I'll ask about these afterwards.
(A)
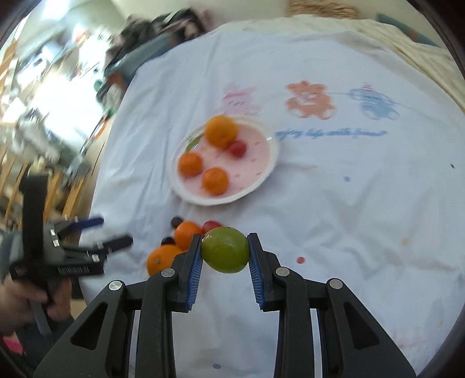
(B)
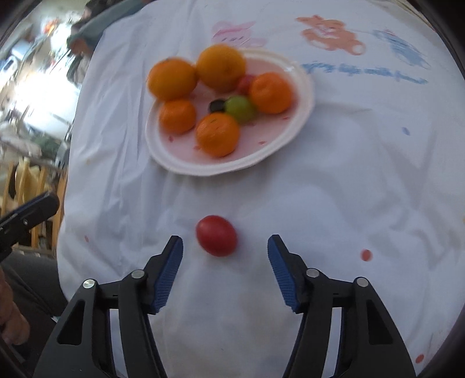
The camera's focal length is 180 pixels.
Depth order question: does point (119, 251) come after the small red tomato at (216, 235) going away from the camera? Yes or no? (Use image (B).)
Yes.
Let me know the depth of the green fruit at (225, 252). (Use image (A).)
Approximately 10 centimeters.
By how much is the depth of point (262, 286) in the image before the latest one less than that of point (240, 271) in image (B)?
7 centimeters.
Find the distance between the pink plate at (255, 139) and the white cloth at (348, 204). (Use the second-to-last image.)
Approximately 19 centimeters.
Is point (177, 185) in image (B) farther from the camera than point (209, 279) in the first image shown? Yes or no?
No.
